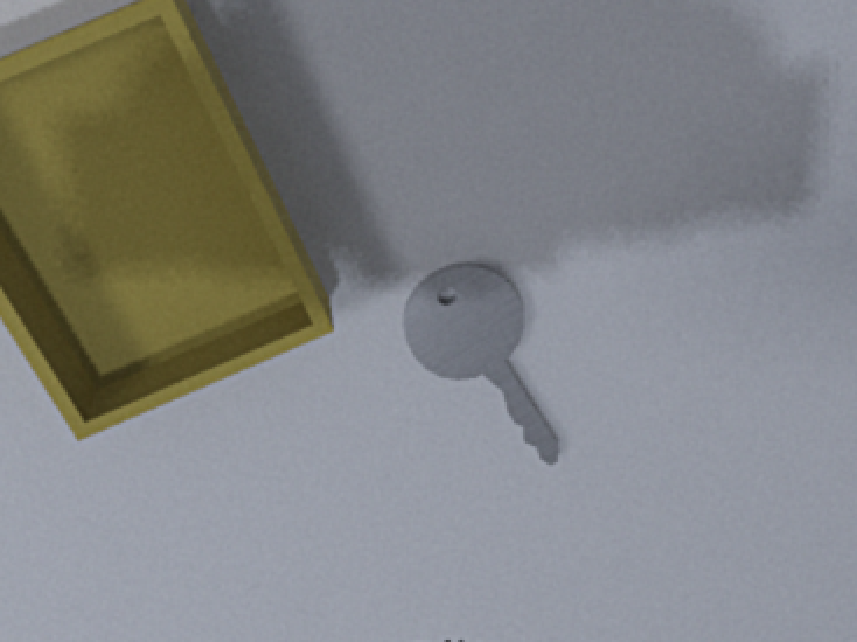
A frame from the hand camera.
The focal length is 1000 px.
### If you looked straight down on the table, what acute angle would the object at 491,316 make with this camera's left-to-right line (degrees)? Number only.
50

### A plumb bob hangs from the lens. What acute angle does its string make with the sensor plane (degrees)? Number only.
66

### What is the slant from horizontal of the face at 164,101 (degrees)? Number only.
0

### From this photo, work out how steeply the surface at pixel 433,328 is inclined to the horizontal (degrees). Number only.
0

